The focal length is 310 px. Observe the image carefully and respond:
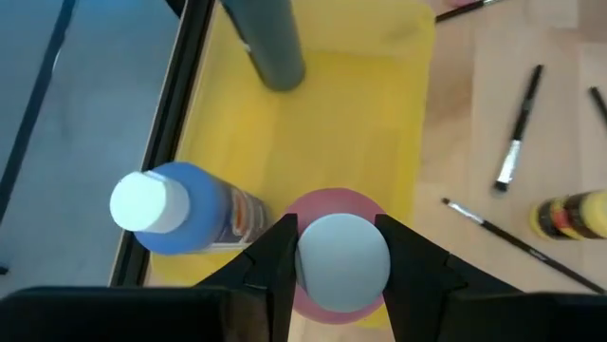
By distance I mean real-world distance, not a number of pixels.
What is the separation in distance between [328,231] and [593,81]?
0.345m

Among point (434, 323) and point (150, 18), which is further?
point (150, 18)

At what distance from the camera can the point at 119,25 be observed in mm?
1471

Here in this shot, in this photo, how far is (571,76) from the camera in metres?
0.288

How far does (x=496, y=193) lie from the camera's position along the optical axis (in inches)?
10.75

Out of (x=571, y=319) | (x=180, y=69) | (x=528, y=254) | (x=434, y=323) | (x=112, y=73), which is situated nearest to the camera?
(x=571, y=319)

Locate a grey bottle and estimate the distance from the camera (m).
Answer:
(270, 43), 0.244 m

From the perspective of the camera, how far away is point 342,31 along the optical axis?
327 millimetres

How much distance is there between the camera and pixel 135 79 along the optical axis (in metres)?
1.385

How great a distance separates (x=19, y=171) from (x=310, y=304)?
5.813 feet

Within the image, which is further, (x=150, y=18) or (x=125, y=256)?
(x=150, y=18)

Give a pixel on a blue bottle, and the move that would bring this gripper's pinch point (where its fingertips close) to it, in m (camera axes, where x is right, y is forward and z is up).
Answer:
[167, 214], offset (-0.074, 0.030, 0.001)

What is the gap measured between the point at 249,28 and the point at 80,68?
163.6 cm

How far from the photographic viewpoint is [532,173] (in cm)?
27.3

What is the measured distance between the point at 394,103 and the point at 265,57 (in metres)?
0.133

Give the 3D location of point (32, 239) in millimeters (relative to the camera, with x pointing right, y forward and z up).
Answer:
(-1132, 1256, -271)

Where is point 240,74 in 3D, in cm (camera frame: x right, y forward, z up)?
(-7.1, 33.1, 10.8)

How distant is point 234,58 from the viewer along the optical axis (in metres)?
0.336

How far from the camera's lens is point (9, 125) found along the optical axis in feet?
4.602
